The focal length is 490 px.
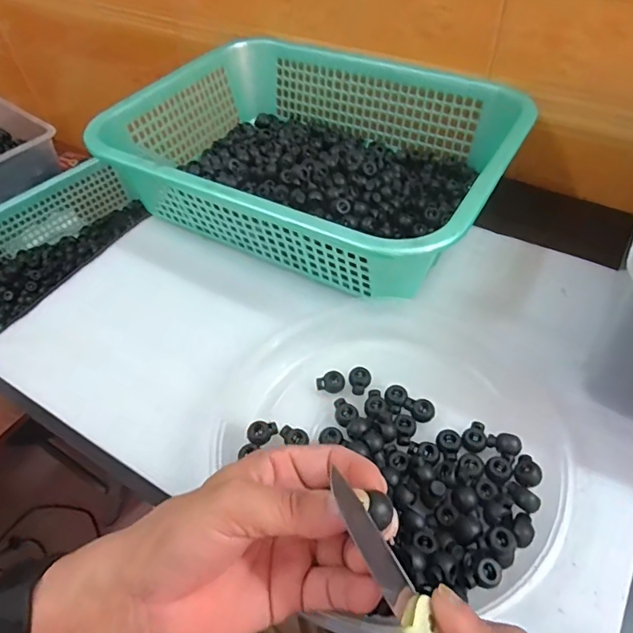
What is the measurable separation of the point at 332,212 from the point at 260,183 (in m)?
0.106

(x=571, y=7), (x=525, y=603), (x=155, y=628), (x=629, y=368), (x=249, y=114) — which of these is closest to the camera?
(x=155, y=628)

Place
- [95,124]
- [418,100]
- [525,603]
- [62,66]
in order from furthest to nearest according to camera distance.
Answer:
[62,66], [418,100], [95,124], [525,603]

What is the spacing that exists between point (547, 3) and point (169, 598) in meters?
0.547

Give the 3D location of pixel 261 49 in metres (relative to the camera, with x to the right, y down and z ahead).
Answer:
(-0.068, -0.330, 0.608)

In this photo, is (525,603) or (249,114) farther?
(249,114)

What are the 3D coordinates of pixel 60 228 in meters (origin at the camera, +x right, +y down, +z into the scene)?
(-0.439, -0.151, 0.849)

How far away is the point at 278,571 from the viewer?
0.827ft

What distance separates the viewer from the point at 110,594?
0.769 feet

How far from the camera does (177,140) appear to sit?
58.0 centimetres

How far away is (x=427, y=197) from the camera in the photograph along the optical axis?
504 mm

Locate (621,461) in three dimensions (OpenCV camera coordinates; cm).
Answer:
(21.8, 10.4, 35.3)

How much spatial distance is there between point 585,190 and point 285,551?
19.85 inches

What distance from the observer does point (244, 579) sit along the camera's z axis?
24.5 centimetres

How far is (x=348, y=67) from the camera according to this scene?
0.579m

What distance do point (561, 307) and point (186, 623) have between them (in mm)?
380

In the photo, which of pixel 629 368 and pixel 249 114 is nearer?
pixel 629 368

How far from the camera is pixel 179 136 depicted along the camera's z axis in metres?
0.582

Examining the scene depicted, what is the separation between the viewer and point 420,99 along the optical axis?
0.558 metres

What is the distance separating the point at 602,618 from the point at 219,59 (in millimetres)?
648

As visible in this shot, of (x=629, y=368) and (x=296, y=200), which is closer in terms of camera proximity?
(x=629, y=368)

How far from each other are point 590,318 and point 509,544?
0.221 metres

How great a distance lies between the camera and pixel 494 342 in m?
0.433
